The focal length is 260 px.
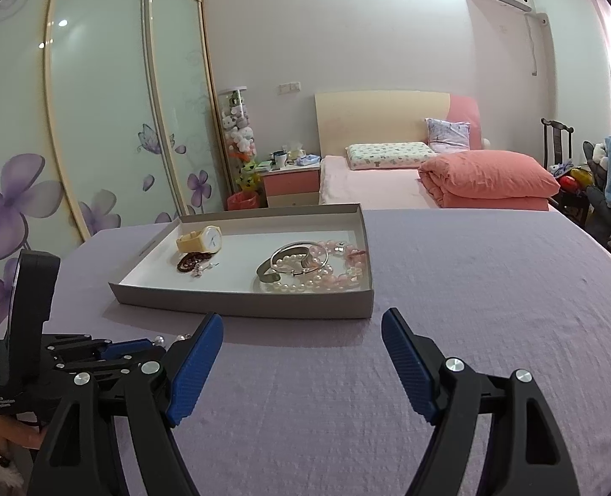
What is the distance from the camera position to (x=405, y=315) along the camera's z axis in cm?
23.2

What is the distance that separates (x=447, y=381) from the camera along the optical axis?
2.56 inches

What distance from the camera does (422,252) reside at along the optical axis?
319 millimetres

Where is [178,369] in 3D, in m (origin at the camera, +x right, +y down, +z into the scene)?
(-0.041, 0.040, 0.071)

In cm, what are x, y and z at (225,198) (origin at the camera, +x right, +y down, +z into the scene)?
(-73.0, -45.7, 228.9)

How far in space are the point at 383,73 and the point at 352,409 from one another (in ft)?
7.63

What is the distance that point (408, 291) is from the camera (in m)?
0.26

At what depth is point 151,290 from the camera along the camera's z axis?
10.04 inches

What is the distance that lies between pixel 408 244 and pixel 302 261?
154 mm

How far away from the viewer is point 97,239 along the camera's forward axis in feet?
1.70

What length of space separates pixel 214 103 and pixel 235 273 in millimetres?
2211

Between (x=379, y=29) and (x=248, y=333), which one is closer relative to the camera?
(x=248, y=333)

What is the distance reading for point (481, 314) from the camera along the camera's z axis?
211mm

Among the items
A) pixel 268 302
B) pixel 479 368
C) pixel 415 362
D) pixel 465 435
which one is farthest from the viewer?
pixel 268 302

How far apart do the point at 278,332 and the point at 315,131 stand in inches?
84.26

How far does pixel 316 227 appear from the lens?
1.320 ft

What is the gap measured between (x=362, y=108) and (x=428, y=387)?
221.7 centimetres

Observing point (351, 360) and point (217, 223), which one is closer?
point (351, 360)

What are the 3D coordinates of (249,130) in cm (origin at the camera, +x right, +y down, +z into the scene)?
(-46.4, -96.4, 196.6)

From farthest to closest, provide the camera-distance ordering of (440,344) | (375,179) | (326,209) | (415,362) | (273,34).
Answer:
(273,34)
(375,179)
(326,209)
(440,344)
(415,362)

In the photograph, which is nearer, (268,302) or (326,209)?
(268,302)

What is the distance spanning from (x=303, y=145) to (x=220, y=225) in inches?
75.66

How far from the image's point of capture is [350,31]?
1.59 meters
